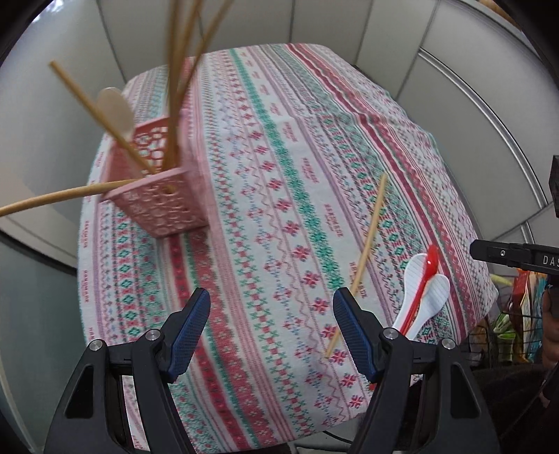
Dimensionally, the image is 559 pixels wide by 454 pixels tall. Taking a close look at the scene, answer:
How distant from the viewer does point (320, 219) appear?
0.769 ft

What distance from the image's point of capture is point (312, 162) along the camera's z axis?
0.26 m

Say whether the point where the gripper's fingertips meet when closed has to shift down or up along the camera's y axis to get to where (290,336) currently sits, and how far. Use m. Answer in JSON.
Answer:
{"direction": "down", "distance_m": 0.061}

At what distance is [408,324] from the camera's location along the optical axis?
0.19m

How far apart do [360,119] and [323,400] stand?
15.52 inches

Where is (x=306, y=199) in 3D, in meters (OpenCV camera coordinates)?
(0.038, -0.041, 0.243)

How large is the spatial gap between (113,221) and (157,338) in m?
0.23

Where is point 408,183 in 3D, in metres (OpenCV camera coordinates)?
(0.198, -0.078, 0.264)

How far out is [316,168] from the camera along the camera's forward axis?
260 millimetres

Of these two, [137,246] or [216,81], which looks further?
[216,81]

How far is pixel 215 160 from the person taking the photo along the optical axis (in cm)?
25.6

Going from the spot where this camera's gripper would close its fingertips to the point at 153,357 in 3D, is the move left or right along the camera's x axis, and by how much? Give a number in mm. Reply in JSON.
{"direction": "left", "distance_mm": 43}

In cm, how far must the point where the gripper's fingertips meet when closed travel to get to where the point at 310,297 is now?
8.6

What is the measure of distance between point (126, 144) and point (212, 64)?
0.41 meters

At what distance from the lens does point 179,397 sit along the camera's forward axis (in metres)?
0.15

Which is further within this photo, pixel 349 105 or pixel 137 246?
pixel 349 105

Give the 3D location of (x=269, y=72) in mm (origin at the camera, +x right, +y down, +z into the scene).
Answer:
(-8, -347, 360)

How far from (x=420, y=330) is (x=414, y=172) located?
0.23 metres

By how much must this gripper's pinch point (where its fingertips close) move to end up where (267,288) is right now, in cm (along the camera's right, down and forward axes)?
(-0.6, 1.6, 7.5)

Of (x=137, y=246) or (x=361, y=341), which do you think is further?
(x=137, y=246)

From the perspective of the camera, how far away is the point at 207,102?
31.2 centimetres

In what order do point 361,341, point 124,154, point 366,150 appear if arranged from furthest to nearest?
point 366,150 → point 124,154 → point 361,341

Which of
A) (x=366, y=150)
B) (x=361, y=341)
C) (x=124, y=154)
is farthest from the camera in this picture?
(x=366, y=150)

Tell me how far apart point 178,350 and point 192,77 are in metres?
0.18

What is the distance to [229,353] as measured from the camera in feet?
0.58

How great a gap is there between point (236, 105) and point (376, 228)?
290 millimetres

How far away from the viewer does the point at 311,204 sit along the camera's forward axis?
24.1 centimetres
